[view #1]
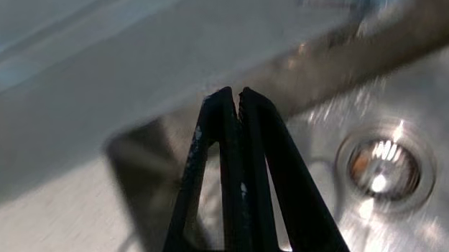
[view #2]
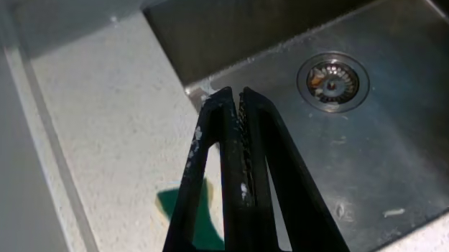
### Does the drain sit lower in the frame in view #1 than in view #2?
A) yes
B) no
A) yes

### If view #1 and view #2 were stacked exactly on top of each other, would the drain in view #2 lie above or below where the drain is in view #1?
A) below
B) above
B) above

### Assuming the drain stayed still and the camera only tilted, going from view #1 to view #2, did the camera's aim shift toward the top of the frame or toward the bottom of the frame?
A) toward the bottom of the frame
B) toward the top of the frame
A) toward the bottom of the frame

